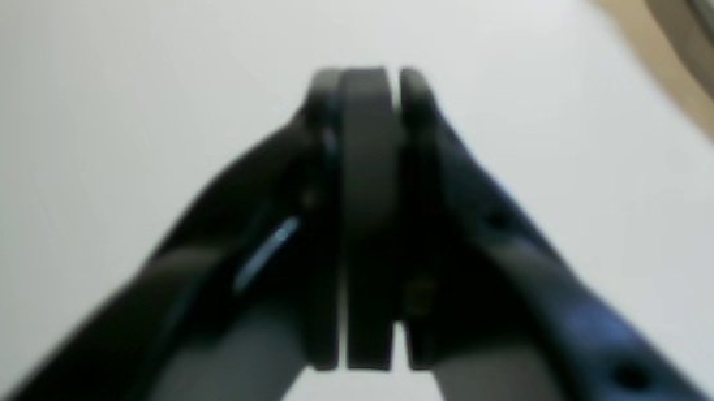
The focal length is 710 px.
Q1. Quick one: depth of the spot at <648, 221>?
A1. The camera is 212 millimetres from the spot at <648, 221>.

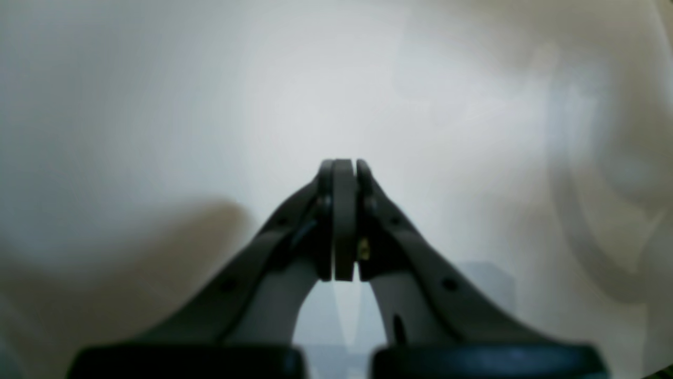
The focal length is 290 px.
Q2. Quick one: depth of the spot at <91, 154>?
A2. The camera is 211 millimetres from the spot at <91, 154>.

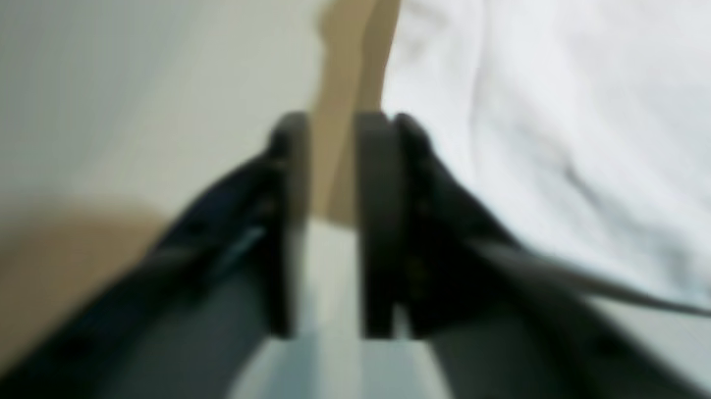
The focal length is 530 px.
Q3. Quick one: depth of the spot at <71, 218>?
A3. The camera is 154 millimetres from the spot at <71, 218>.

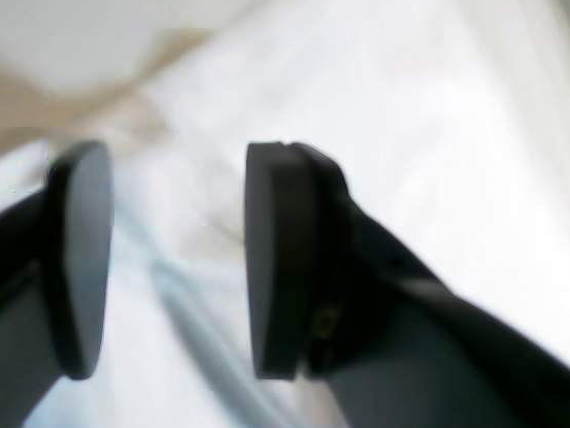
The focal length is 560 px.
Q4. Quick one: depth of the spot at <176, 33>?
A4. The camera is 250 millimetres from the spot at <176, 33>.

